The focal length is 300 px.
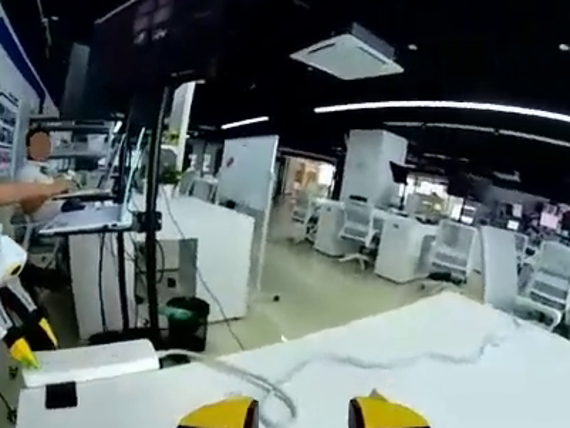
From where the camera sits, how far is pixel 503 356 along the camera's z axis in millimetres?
481

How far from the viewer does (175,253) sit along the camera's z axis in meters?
1.898

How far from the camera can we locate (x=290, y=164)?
17.104 feet

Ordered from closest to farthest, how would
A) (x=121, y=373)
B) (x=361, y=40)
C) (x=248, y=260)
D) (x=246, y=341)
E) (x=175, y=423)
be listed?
1. (x=175, y=423)
2. (x=121, y=373)
3. (x=246, y=341)
4. (x=248, y=260)
5. (x=361, y=40)

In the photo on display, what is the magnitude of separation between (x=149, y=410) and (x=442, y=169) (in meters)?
5.694

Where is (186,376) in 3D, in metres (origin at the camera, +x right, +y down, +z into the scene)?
(-0.145, 0.225, 0.366)

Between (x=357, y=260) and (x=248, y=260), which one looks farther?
(x=357, y=260)

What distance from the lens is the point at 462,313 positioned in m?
0.718

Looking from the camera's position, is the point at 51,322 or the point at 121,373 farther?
the point at 51,322

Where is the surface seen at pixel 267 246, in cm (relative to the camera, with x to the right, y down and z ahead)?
(-25.3, 48.1, 442.3)

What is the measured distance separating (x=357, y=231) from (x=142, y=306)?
2.833 m

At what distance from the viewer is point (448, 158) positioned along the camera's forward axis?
4903 mm

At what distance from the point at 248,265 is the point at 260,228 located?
35.4 cm

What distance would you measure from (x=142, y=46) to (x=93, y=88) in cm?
34.5

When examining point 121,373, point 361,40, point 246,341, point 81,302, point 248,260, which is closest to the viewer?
point 121,373

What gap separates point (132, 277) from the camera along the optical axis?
1.562 m

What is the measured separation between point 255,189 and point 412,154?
4109 millimetres

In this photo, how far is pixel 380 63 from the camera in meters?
2.845

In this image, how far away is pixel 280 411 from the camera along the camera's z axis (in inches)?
12.60

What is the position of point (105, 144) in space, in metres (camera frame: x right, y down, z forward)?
(-2.616, -1.124, 3.780)

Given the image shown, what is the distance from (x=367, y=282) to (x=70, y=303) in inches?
120.94

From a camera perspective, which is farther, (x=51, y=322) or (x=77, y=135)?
(x=77, y=135)

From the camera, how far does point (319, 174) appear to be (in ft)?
17.540
